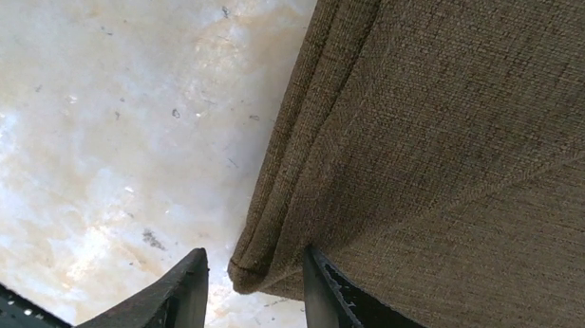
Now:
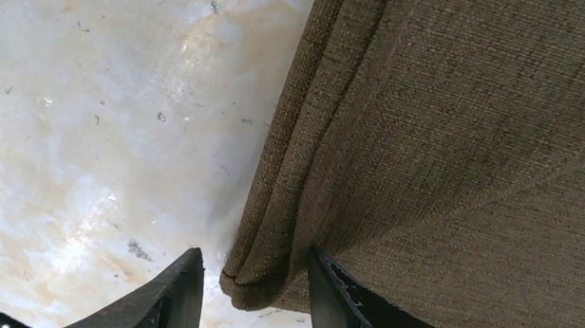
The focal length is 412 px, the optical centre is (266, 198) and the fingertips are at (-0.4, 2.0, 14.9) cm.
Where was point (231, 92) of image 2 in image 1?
[239, 90]
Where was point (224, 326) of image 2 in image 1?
[232, 315]
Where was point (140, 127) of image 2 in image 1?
[156, 122]
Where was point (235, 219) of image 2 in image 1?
[242, 210]
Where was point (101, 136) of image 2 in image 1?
[120, 130]
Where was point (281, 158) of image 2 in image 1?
[284, 151]
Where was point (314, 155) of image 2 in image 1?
[311, 147]
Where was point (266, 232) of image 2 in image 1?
[265, 220]
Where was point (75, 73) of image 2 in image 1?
[98, 72]
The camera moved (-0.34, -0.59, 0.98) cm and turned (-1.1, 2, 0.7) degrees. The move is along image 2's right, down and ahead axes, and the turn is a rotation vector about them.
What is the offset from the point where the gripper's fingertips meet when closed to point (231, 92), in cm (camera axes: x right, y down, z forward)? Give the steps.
Match in image 1: (239, 90)
Lens distortion: small
Without the rotation = (239, 90) rotated by (1.1, -2, -0.7) degrees = (223, 82)
Parallax in y = 82 - 92 = -10 px
Pixels from centre = 82 - 198 = -116 px
Depth = (focal length * move down - pixels from centre * move ahead) / parallax = (412 * (-0.59) - (-116) * 0.98) / (-10) = (-243.08 - (-113.68)) / (-10) = -129.4 / (-10) = 12.9 cm
Right of the camera = (x - centre x) * depth / focal length = (231 - 266) * 12.9 / 412 = -1.1 cm
Down from the camera = (y - centre y) * depth / focal length = (92 - 198) * 12.9 / 412 = -3.3 cm
Offset = (right, down, depth) - fingertips = (-1.1, -3.3, 12.9) - (-0.4, 2.0, 14.9) = (-0.7, -5.3, -2.0) cm
Would closing now pinch that exact spot? no
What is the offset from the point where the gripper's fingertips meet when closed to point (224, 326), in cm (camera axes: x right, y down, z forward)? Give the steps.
Match in image 1: (232, 315)
Lens distortion: small
Without the rotation = (232, 315) rotated by (1.1, -2, -0.7) degrees = (219, 307)
Parallax in y = 307 - 326 = -19 px
Pixels from centre = 307 - 198 = 109 px
Depth = (focal length * move down - pixels from centre * move ahead) / parallax = (412 * (-0.59) - 109 * 0.98) / (-19) = (-243.08 - 106.82) / (-19) = -349.9 / (-19) = 18.4 cm
Right of the camera = (x - centre x) * depth / focal length = (224 - 266) * 18.4 / 412 = -1.9 cm
Down from the camera = (y - centre y) * depth / focal length = (326 - 198) * 18.4 / 412 = 5.7 cm
Offset = (right, down, depth) - fingertips = (-1.9, 5.7, 18.4) - (-0.4, 2.0, 14.9) = (-1.5, 3.7, 3.5) cm
Would closing now pinch that exact spot? no
